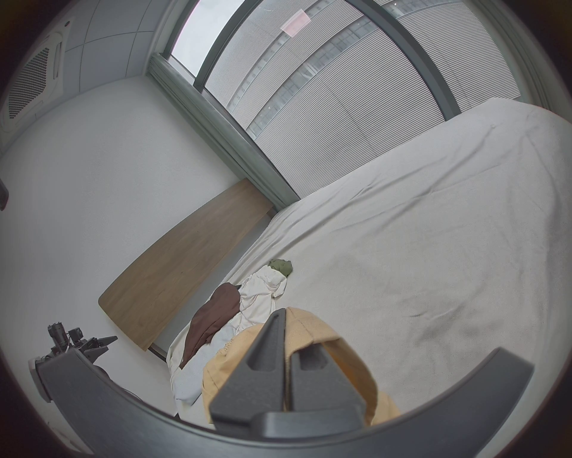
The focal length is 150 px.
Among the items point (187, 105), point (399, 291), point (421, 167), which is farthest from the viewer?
point (187, 105)

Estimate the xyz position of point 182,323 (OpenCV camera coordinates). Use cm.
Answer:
(-63.1, 57.8, 74.8)

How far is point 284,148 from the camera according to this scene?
48.70 inches

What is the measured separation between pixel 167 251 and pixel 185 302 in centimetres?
32.9

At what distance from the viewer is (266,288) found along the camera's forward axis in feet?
1.493

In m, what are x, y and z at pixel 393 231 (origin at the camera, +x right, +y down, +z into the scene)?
(0.254, 0.005, 0.321)

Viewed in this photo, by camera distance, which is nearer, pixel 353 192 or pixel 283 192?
pixel 353 192

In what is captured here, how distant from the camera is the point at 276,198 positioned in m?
1.420

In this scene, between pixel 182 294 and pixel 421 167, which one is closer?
pixel 421 167

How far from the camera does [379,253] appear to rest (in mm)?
306

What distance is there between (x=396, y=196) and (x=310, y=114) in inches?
38.02

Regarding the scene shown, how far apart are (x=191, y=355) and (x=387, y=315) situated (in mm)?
596

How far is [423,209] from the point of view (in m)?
0.289

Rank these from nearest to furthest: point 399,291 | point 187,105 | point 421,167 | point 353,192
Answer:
point 399,291, point 421,167, point 353,192, point 187,105

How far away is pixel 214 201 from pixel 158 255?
1.870ft

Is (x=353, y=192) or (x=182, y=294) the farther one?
(x=182, y=294)

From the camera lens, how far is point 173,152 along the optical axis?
1077mm

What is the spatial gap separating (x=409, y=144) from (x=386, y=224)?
67.0cm

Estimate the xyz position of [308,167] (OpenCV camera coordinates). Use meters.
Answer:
(0.194, -0.519, 1.239)

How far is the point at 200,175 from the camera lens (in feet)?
3.950

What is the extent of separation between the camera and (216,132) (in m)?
1.177

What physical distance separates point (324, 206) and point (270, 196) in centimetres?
74.9

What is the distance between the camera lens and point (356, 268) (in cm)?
32.2
